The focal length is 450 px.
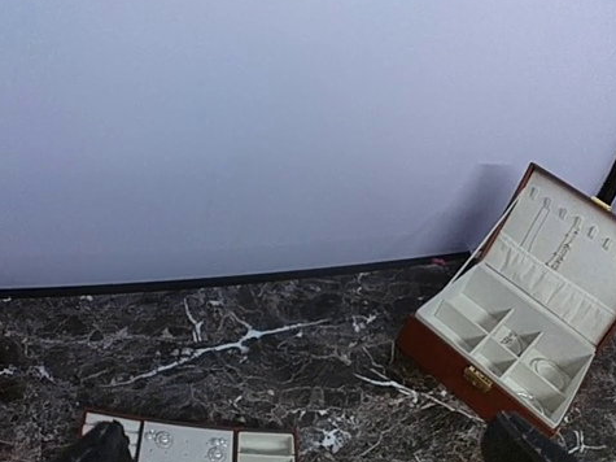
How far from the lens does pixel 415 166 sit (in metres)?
0.610

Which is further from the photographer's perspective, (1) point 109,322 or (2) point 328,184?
(2) point 328,184

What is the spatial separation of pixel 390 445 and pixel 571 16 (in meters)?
0.633

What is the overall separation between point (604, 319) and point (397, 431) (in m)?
0.332

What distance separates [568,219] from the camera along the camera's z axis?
545mm

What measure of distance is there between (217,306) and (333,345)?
6.09 inches

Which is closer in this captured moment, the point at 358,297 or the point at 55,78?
the point at 55,78

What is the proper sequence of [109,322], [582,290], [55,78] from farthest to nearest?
[582,290]
[109,322]
[55,78]

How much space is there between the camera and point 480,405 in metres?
0.479

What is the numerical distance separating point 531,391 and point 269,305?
1.179 feet

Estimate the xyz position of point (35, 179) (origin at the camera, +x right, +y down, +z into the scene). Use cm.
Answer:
(-30.8, -5.5, 43.7)

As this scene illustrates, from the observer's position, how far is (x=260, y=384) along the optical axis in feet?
1.559

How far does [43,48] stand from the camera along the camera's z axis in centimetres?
35.7

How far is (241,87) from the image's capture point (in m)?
0.458

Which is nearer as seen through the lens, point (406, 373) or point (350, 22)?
point (350, 22)

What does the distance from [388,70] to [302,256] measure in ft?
0.943

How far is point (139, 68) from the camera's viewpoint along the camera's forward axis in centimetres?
40.6

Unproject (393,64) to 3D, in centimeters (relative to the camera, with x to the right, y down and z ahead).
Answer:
(10.2, -19.7, 49.8)

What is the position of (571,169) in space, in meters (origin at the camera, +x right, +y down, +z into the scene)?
(0.508, -0.114, 0.751)

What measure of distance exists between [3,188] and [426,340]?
0.532 meters

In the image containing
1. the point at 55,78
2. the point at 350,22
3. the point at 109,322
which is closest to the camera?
the point at 55,78

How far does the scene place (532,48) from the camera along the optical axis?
1.791ft

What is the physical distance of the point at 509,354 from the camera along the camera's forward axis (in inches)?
20.27
